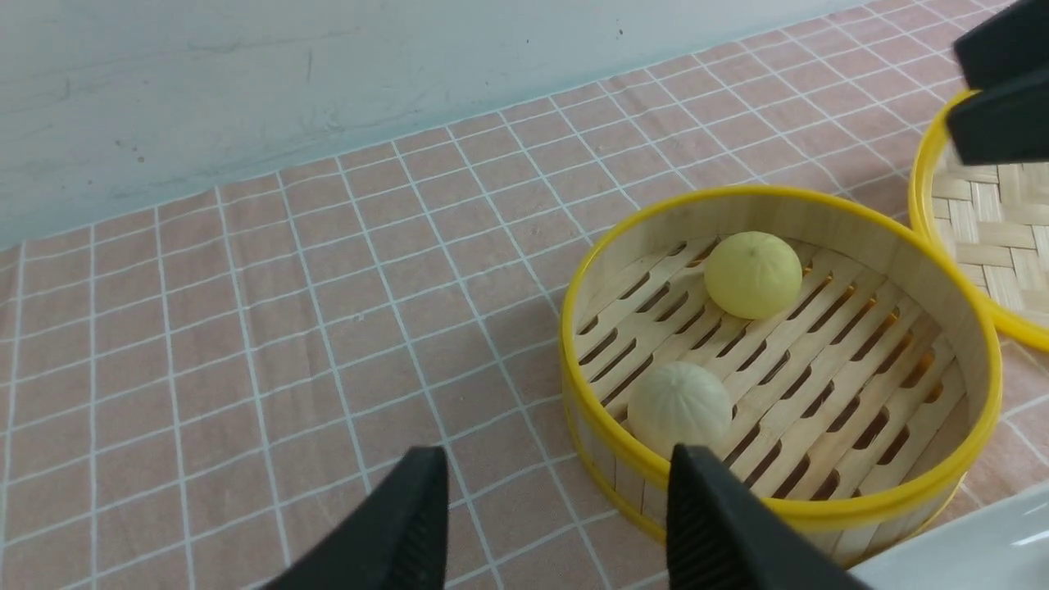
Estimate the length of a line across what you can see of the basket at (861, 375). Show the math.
True size ≈ 21.4 cm
Edges: (561, 343), (1000, 400)
Size in pixels = √((1000 − 561)² + (400 − 343)²) = 443 px
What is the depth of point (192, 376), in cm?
47.2
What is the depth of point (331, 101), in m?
0.59
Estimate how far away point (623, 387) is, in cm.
42.0
